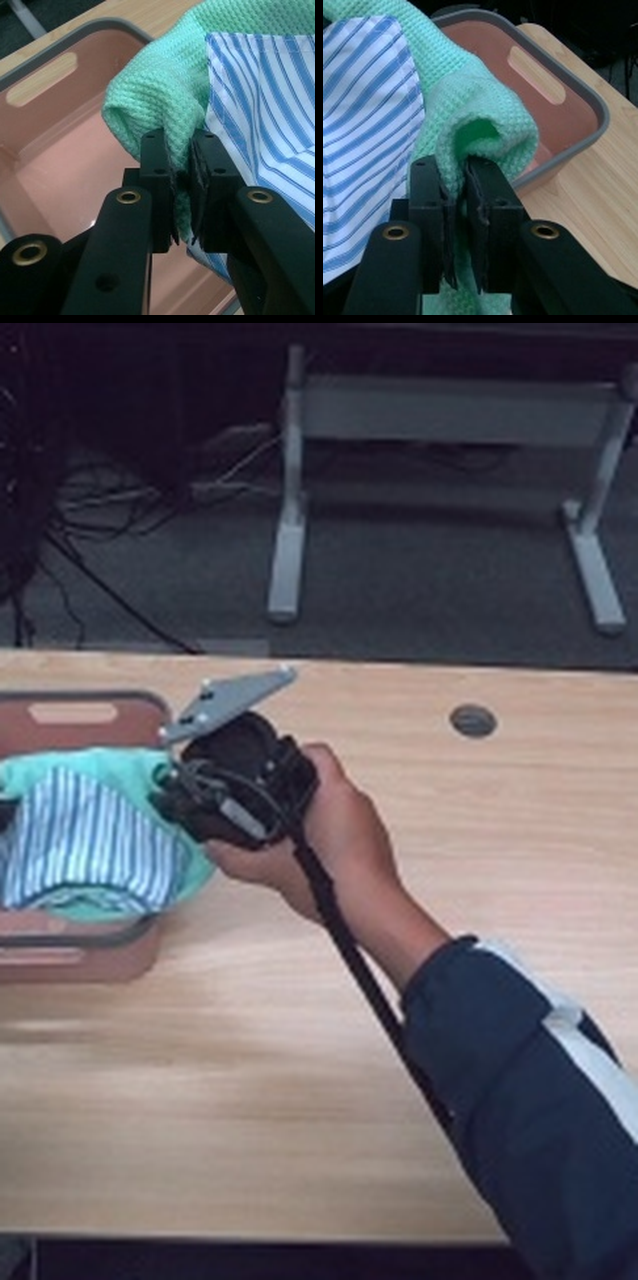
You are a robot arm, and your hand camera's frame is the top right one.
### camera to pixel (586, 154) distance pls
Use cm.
38.3 cm

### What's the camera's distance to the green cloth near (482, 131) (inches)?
3.9 in

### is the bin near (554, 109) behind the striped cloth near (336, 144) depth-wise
yep

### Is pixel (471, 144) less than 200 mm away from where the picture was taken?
yep

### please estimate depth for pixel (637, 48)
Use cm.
169.0 cm

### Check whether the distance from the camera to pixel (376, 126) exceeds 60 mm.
yep

